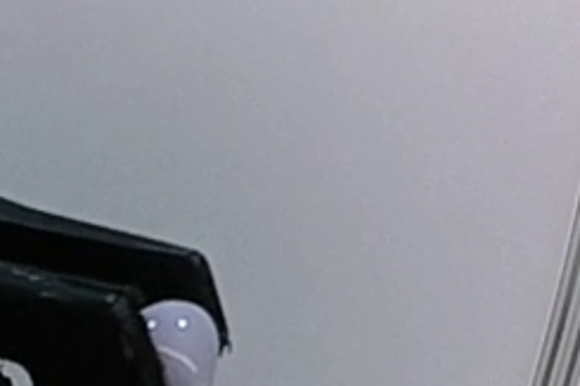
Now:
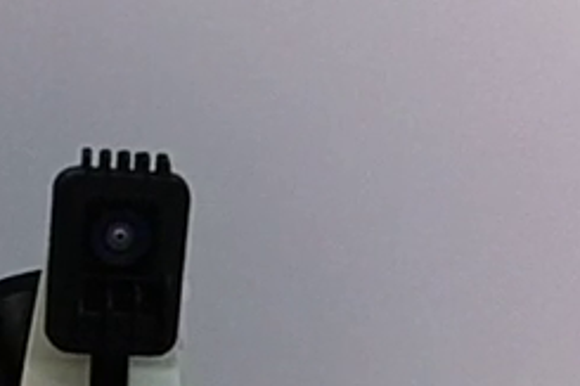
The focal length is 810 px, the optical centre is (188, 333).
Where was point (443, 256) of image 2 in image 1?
[96, 189]
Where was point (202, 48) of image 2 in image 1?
out of view
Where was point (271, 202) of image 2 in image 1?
out of view
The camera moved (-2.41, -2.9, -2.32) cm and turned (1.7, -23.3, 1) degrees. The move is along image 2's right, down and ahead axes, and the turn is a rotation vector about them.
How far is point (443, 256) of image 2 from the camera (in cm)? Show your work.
In image 1: (96, 189)
Lens distortion: too large to triangulate
Depth: about 55.6 cm
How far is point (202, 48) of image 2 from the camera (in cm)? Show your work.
In image 1: out of view, so can't triangulate
Depth: about 54.5 cm
